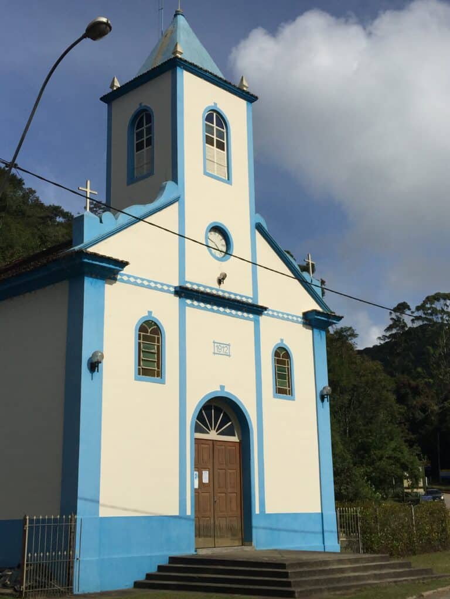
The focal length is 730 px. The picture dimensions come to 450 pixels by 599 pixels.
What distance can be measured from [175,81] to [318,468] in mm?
10606

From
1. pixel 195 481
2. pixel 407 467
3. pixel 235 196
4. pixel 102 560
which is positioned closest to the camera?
pixel 102 560

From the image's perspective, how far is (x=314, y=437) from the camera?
19.2 metres

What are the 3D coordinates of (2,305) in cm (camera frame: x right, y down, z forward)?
(-520, 14, 1700)

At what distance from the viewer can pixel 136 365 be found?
50.1ft

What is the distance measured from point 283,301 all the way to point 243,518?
5.77 metres

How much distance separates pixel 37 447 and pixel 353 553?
7.61 meters

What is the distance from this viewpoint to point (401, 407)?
41281 mm

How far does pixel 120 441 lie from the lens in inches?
577

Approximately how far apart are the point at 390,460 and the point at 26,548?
25.1 meters

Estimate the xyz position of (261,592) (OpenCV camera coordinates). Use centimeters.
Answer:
(64, 519, 1290)

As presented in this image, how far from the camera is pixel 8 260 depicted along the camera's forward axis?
34250 millimetres

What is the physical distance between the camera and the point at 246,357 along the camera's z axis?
18.0m

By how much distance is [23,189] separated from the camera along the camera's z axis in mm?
51750

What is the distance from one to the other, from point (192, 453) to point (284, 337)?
4569 millimetres

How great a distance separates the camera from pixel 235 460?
1742cm

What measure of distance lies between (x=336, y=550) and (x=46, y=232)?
29682 mm

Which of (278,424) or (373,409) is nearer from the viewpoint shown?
(278,424)

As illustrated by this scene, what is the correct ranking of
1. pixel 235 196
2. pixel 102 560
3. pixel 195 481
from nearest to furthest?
pixel 102 560 < pixel 195 481 < pixel 235 196

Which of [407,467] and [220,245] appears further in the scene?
[407,467]

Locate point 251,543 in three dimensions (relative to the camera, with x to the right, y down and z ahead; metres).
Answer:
(0.62, 5.65, 16.89)

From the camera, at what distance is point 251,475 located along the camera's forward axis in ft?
56.6

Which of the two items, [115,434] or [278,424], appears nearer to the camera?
[115,434]
